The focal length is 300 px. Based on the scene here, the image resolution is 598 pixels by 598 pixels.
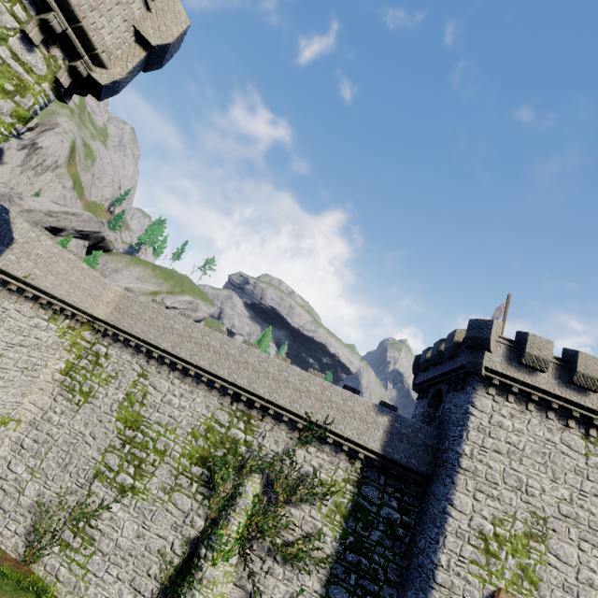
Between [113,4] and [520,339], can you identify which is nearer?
[113,4]

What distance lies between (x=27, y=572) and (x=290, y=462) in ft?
49.7

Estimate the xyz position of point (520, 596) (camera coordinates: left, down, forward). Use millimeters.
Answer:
(-9735, 13056, 13117)

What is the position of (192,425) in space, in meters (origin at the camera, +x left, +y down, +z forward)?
(6.85, 8.10, 19.14)

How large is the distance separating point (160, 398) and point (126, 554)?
828 centimetres

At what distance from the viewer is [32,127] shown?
42656 millimetres

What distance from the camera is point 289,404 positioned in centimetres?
1895

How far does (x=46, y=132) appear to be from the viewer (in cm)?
6619

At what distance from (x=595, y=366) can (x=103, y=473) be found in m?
28.3

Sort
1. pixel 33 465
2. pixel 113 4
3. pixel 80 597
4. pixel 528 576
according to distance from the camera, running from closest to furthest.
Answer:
pixel 113 4, pixel 528 576, pixel 80 597, pixel 33 465

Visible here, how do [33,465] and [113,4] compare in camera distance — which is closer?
[113,4]

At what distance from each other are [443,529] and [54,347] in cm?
2526

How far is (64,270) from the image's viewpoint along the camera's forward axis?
1827cm

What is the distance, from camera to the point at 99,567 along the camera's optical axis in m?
16.5

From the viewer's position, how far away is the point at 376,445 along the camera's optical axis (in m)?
17.9

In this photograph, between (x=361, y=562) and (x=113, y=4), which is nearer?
(x=113, y=4)

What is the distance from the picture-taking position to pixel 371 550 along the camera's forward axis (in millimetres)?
16312

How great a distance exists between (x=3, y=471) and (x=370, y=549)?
74.0 feet

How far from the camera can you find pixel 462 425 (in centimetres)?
1611

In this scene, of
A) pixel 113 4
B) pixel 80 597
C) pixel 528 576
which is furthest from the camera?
pixel 80 597

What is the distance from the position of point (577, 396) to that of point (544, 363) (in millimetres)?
2294

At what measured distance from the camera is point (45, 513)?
1758 cm

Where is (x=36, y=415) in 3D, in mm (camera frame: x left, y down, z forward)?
(17326, 7690, 19766)
